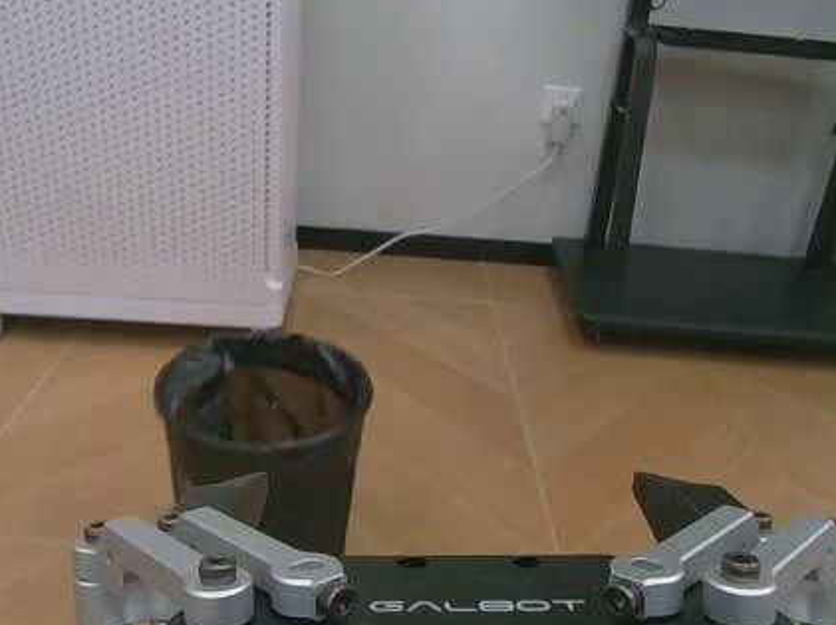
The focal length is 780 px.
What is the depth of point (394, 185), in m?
1.848
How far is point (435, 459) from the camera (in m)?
1.190
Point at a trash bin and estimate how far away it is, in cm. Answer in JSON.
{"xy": [275, 405], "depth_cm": 96.7}
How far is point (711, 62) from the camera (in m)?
1.727
